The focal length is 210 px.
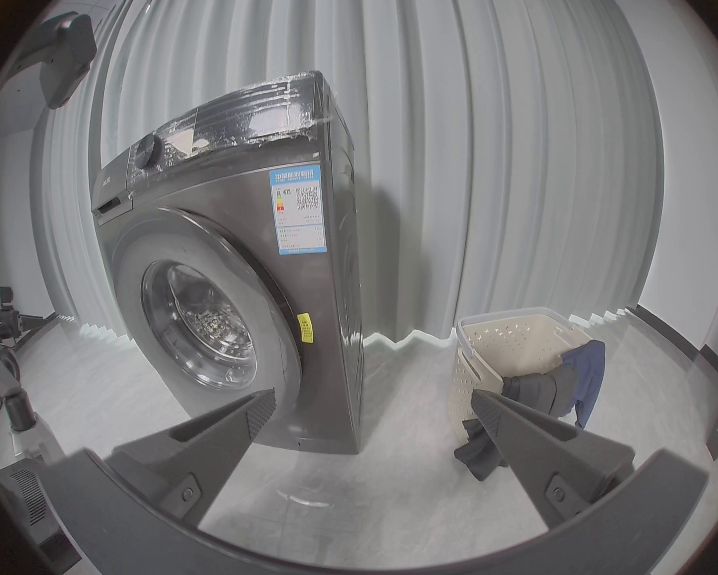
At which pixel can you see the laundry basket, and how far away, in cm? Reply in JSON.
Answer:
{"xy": [510, 343], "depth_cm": 58.9}

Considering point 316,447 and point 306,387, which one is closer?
point 306,387

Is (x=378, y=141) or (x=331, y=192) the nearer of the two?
(x=331, y=192)

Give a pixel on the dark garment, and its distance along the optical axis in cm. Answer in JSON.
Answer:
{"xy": [529, 392], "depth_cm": 30.2}

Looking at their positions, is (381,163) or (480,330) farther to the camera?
(381,163)

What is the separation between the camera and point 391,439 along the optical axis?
0.563m

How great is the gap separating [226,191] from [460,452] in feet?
2.258

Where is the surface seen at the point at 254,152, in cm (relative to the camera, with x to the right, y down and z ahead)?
(-13.1, -16.7, 22.0)

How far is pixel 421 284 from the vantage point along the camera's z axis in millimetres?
926

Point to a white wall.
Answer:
(692, 219)

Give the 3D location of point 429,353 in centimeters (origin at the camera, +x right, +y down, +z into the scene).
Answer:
(32.2, 30.2, 91.0)

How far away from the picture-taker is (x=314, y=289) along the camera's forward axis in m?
0.297

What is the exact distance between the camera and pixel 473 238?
0.807m

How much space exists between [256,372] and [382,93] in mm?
921

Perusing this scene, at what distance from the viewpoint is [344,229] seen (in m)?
0.364

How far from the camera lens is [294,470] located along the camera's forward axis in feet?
1.563

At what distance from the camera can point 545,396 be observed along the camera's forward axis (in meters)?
0.310

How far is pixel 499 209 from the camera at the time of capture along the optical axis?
0.700 m

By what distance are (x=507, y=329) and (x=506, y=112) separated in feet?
2.621

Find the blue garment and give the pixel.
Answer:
[587,368]

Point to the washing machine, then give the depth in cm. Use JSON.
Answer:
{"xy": [224, 283], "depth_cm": 27.0}

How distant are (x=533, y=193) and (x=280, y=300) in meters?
1.010
